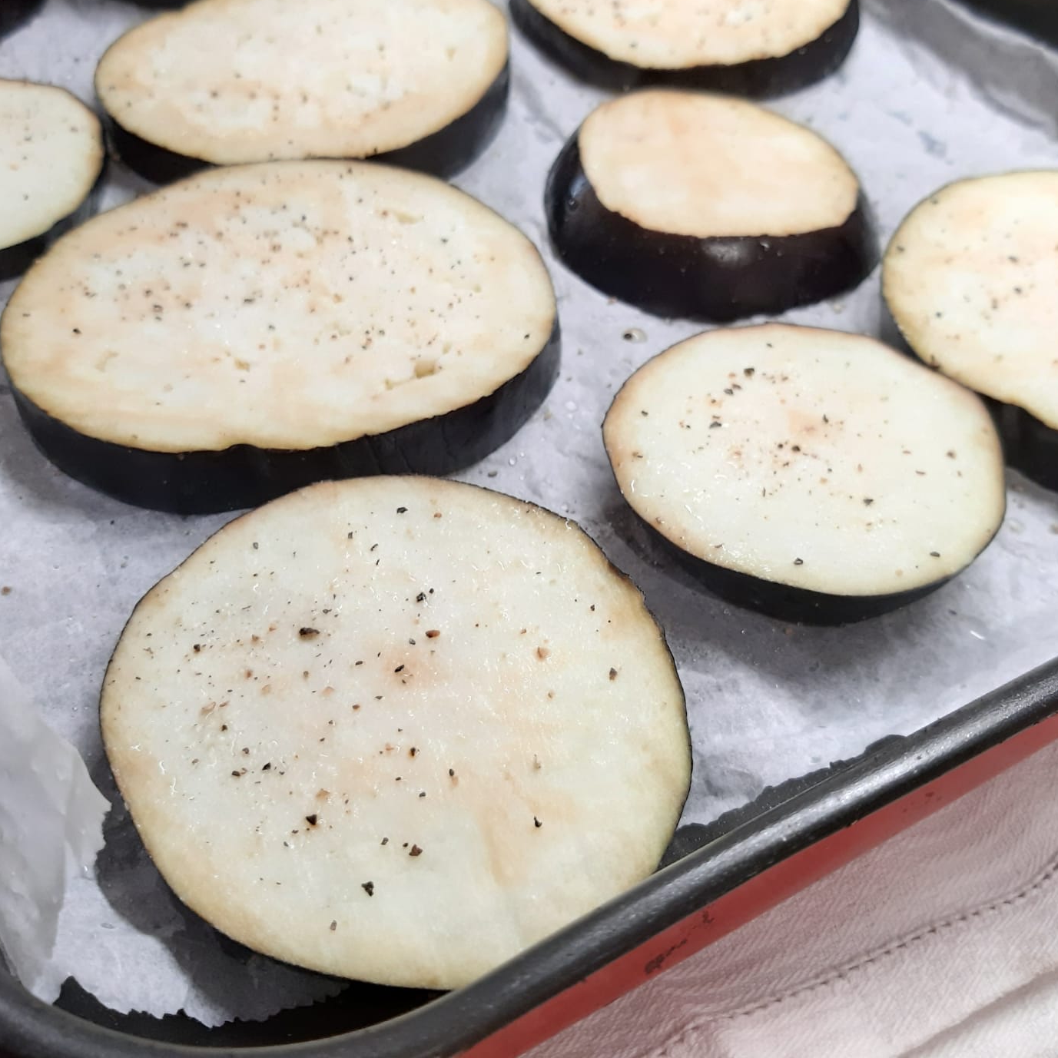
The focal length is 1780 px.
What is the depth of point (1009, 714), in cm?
24.5
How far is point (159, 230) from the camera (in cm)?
31.3
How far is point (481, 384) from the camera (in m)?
0.296
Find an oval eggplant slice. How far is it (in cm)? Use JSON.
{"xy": [396, 729], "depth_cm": 24.9}
